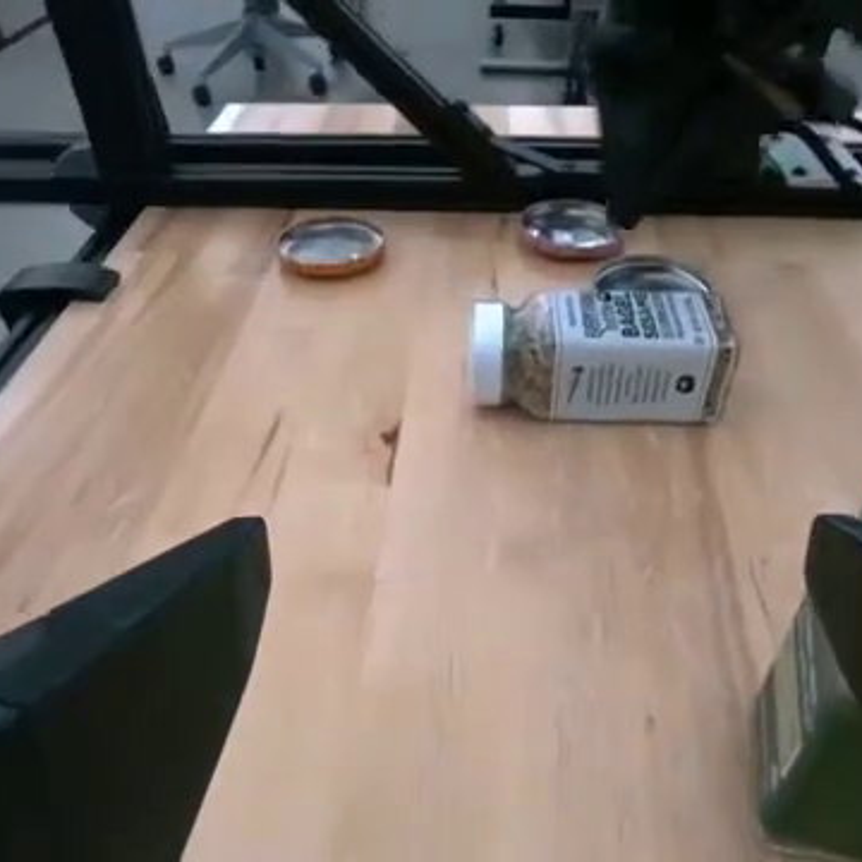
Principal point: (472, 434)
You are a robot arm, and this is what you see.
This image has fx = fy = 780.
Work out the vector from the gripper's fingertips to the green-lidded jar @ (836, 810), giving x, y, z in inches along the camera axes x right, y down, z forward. 3.1, 2.9, 3.0
